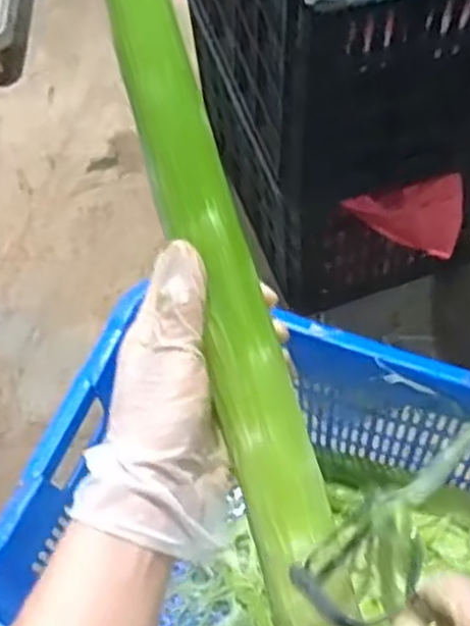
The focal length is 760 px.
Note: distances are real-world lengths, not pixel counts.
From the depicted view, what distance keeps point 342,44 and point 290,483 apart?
487 millimetres

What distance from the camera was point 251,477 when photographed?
1.251 ft

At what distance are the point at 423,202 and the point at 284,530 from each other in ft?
1.93

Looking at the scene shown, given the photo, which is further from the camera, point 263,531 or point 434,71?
point 434,71

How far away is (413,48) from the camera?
0.76 meters

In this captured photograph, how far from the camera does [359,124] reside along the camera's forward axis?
0.81m

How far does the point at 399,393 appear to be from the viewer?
81.9 cm

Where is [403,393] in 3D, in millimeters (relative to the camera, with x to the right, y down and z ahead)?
(184, 88, 815)

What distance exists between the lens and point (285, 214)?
3.301 ft

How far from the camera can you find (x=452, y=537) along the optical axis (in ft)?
2.95

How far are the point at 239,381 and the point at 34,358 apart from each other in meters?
0.83

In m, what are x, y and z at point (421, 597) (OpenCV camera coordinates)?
(0.095, 0.146, 0.369)

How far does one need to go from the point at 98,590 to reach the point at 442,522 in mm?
672

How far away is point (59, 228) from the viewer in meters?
1.27

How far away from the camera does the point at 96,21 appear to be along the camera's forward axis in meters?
1.65

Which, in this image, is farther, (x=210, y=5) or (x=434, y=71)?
(x=210, y=5)

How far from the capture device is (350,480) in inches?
38.02

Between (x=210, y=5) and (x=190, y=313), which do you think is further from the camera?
(x=210, y=5)

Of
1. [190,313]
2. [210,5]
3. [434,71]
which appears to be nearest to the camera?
[190,313]

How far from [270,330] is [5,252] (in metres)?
0.96

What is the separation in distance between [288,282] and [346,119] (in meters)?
0.35

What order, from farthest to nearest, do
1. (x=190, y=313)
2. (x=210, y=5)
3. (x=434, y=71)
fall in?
(x=210, y=5), (x=434, y=71), (x=190, y=313)

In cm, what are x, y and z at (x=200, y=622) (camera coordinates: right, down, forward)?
(-4.4, 38.8, 91.8)
